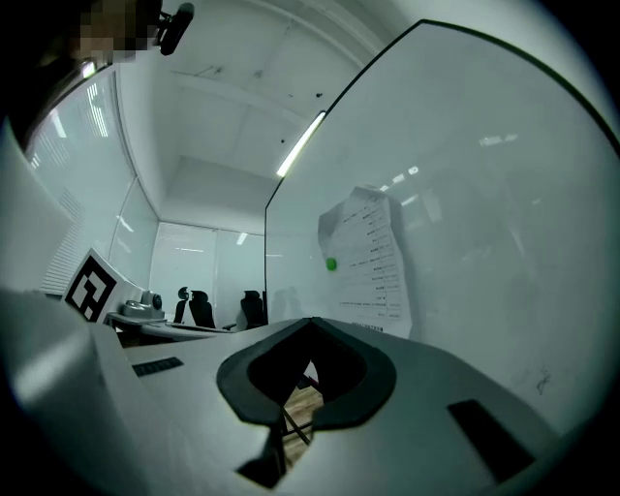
Could you estimate how far the spot at column 184, row 206 is from the camera? Report lengths in cm.
Answer: 225.3cm
Could you estimate how far the spot at column 189, row 258 is from the camera? Report lengths in cm.
Answer: 221.4cm
Could you estimate how far the spot at column 428, row 218 is from the camera? Report lengths in cm.
Answer: 17.2cm
